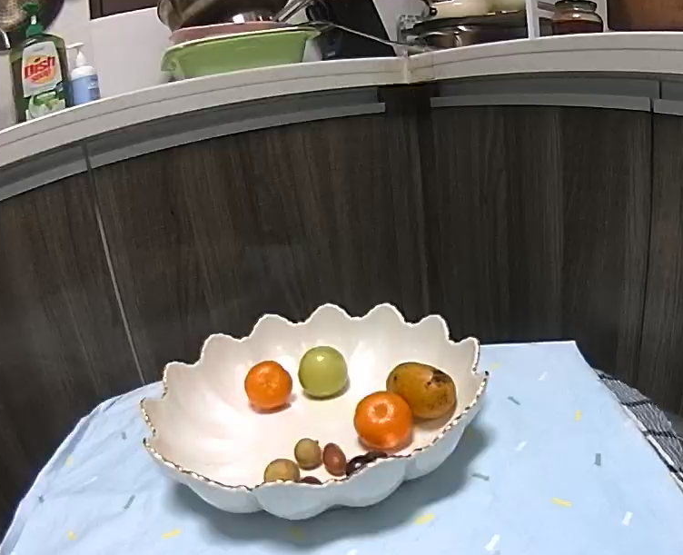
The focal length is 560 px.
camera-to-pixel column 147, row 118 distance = 59.3 cm
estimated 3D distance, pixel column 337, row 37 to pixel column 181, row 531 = 105.9 cm
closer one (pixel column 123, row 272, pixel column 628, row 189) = pixel column 628, row 189
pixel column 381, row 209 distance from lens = 78.7 cm
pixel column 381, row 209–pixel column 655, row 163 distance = 40.0 cm
